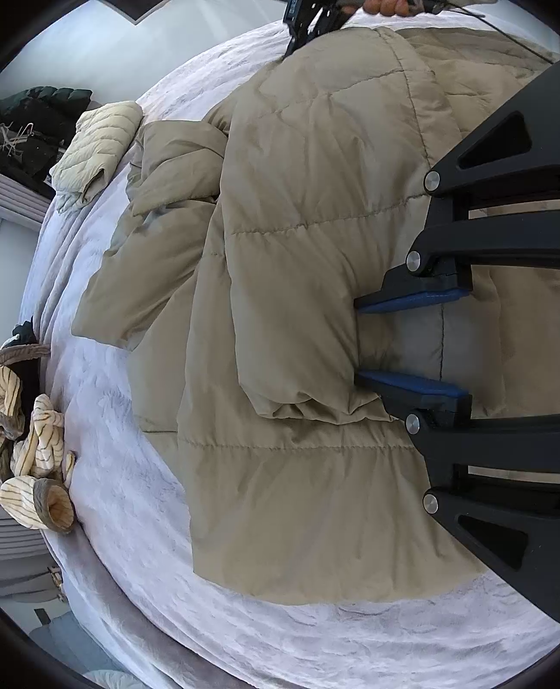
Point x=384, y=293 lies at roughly 92 mm from the camera.
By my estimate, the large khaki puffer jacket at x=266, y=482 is 114 mm from the camera.
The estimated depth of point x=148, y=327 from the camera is 143 mm.
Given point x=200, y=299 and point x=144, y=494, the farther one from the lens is point x=144, y=494.
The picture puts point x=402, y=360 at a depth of 103 mm.
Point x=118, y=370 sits 232 mm from the camera.
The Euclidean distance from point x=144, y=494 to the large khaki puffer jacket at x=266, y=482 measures 186 mm.
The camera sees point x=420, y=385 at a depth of 78 mm.
